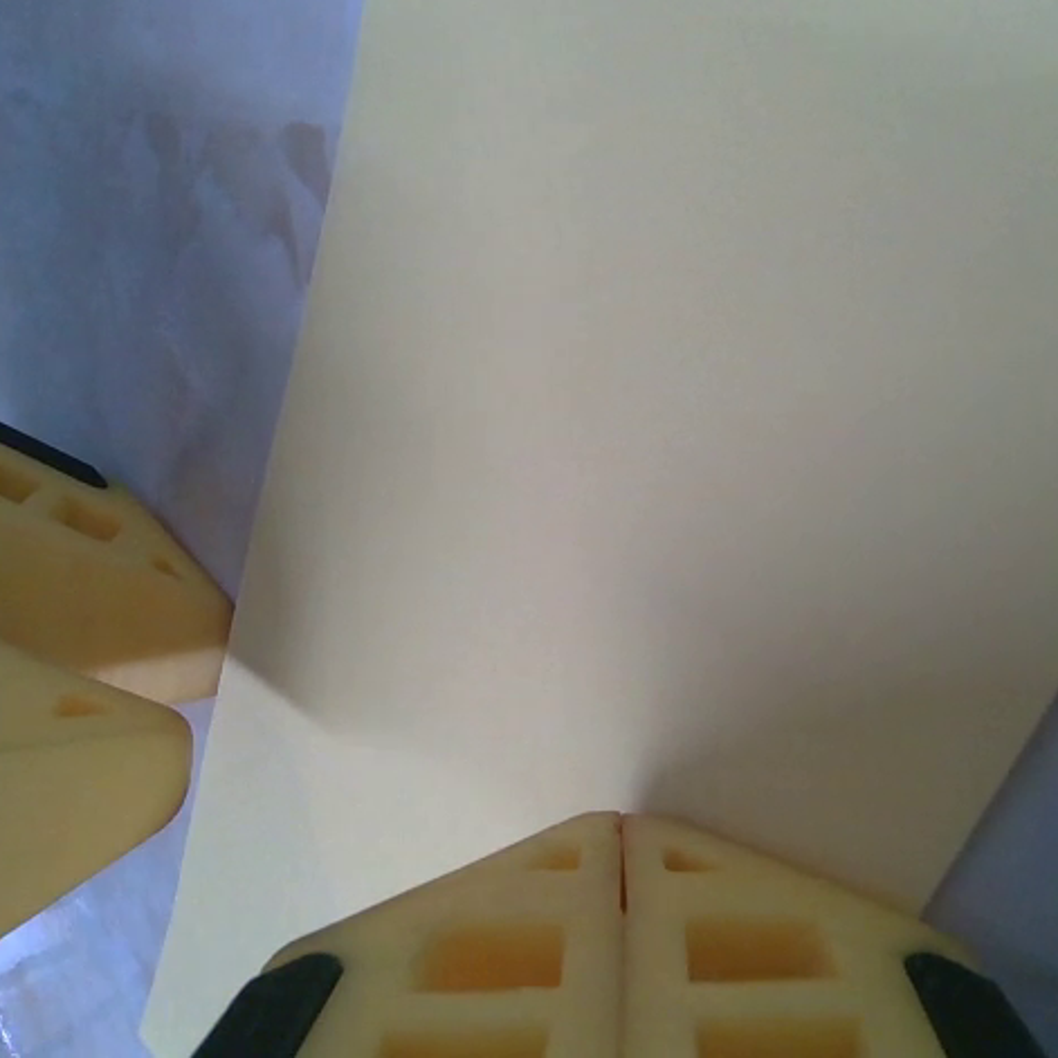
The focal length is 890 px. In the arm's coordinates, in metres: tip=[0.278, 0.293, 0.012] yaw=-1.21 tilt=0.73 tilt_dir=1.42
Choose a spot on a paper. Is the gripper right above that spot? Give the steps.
Paper: at (780, 340)
Spot straight below the gripper: (632, 854)
Gap right in the picture ≈ 0.017 m
Gap up in the picture ≈ 0.053 m
Picture right, in the arm's axes = (cos(yaw), sin(yaw)) = (cos(-1.21), sin(-1.21)) = (0.353, -0.936)
Picture up, in the arm's axes = (-sin(yaw), cos(yaw)) = (0.936, 0.353)
Move = gap right * picture right + gap up * picture up = 0.017 * (0.353, -0.936) + 0.053 * (0.936, 0.353) = (0.056, 0.003) m
Target = tip + move = (0.278, 0.293) + (0.056, 0.003) = (0.334, 0.296) m
Distance to move = sqrt(0.056^2 + 0.003^2) = 0.056 m
Lined up (within 0.02 m)? 0.056 >= 0.02, so no
